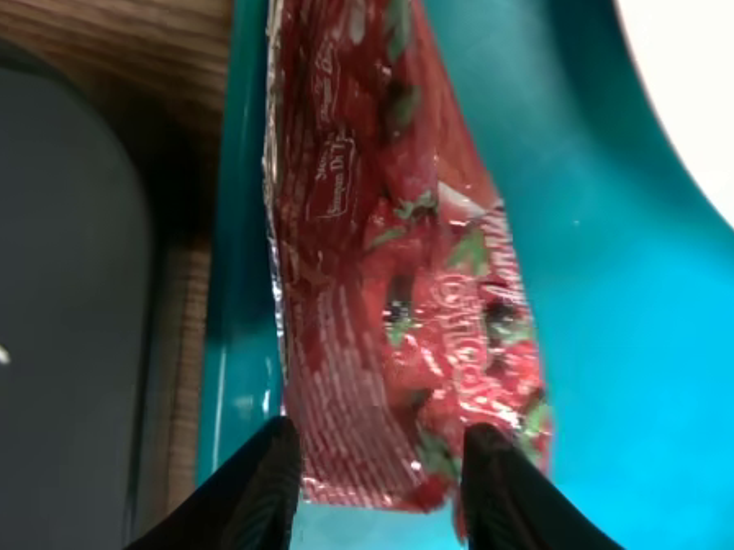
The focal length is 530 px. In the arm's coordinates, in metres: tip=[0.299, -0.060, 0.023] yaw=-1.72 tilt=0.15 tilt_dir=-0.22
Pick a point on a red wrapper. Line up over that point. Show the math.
Red wrapper: pixel (405, 313)
Spot straight below the gripper: (378, 421)
Gap right in the image ≈ 0.005 m
Gap up in the image ≈ 0.020 m
Image right, in the arm's axes = (cos(yaw), sin(yaw)) = (cos(-1.72), sin(-1.72)) = (-0.149, -0.989)
Image up, in the arm's axes = (-sin(yaw), cos(yaw)) = (0.989, -0.149)
Move = gap right × image right + gap up × image up = 0.005 × (-0.149, -0.989) + 0.020 × (0.989, -0.149) = (0.019, -0.008) m
Target = tip + move = (0.299, -0.060) + (0.019, -0.008) = (0.318, -0.068) m
Distance to move = √(0.019² + (-0.008)²) = 0.021 m
Lined up before moving (within 0.02 m)? 0.021 ≥ 0.02, so no
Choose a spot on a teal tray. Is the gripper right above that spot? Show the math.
Teal tray: pixel (729, 393)
Spot straight below the gripper: (378, 421)
Gap right in the image ≈ 0.084 m
Gap up in the image ≈ -0.007 m (measured parallel to the ground, though from here the point appears above the landing spot)
Image right, in the arm's axes = (cos(yaw), sin(yaw)) = (cos(-1.72), sin(-1.72)) = (-0.149, -0.989)
Image up, in the arm's axes = (-sin(yaw), cos(yaw)) = (0.989, -0.149)
Move = gap right × image right + gap up × image up = 0.084 × (-0.149, -0.989) + (-0.007) × (0.989, -0.149) = (-0.019, -0.082) m
Target = tip + move = (0.299, -0.060) + (-0.019, -0.082) = (0.280, -0.142) m
Distance to move = √((-0.019)² + (-0.082)²) = 0.084 m
Lined up (within 0.02 m)? 0.084 ≥ 0.02, so no
